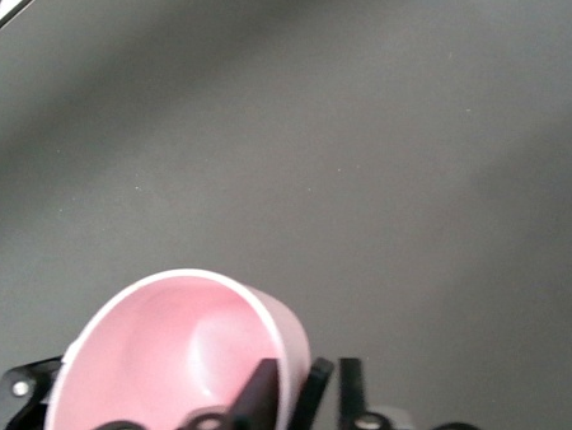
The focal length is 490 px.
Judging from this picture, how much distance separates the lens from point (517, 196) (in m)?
0.56

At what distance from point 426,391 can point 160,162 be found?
1.433 ft

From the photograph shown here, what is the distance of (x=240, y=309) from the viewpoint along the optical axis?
7.96 inches

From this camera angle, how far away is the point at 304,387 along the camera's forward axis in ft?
0.51

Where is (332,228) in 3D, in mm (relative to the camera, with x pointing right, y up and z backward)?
(57, -16, -595)

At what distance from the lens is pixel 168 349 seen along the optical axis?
0.657 ft

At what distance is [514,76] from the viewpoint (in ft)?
1.78

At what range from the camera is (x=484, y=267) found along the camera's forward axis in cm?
57.7

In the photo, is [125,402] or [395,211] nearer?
[125,402]

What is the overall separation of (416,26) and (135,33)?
0.33 m

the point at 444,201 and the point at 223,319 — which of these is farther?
the point at 444,201

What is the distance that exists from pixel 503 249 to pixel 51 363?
0.52 m

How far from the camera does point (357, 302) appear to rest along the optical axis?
1.982 feet

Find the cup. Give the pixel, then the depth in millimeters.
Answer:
[169, 353], 200 millimeters

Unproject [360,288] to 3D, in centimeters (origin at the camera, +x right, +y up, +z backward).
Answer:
(9.2, -9.0, -60.1)

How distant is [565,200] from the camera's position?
0.55 metres

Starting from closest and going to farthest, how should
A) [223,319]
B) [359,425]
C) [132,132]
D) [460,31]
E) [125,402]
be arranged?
[359,425]
[125,402]
[223,319]
[460,31]
[132,132]

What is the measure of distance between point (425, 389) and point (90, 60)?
0.57 m
